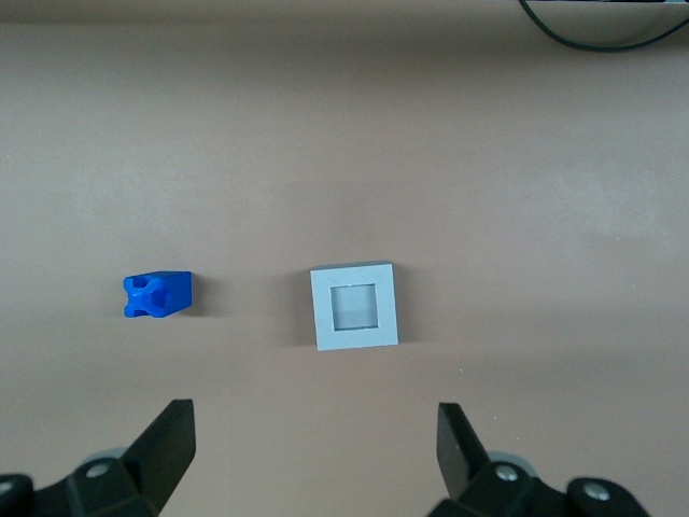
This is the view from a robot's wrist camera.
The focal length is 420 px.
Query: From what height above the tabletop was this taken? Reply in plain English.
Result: The camera is at 0.536 metres.
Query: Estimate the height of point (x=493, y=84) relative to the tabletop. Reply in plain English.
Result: Its height is 0.000 metres.
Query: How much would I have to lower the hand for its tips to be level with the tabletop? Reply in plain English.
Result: The tips are 0.384 metres up.
